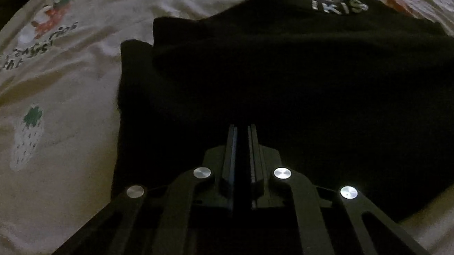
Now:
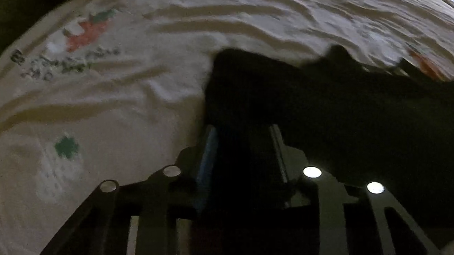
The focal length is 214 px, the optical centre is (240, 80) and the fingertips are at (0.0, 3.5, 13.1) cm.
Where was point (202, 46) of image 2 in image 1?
[147, 4]
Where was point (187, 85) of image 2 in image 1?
[131, 38]
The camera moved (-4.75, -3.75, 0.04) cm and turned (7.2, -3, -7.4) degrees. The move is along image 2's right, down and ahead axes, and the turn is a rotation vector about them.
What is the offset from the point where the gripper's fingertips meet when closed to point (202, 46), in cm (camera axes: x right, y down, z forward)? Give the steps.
In image 1: (147, 4)
Lens distortion: too large to triangulate
Estimated depth ~ 26.0 cm
Right of the camera ~ -4.8 cm
Down from the camera ~ -4.3 cm
Offset = (right, down, depth) - fingertips = (-4.8, -4.3, 26.0) - (0.0, 3.5, 13.1) = (-4.8, -7.8, 12.9) cm
Is that point where the fingertips would close? no
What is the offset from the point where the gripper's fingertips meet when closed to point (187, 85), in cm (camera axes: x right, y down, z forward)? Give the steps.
In image 1: (131, 38)
Lens distortion: too large to triangulate
Estimated depth ~ 21.7 cm
Right of the camera ~ -5.5 cm
Down from the camera ~ 0.4 cm
Offset = (right, down, depth) - fingertips = (-5.5, 0.4, 21.7) - (0.0, 3.5, 13.1) = (-5.5, -3.1, 8.6) cm
Is that point where the fingertips would close? no
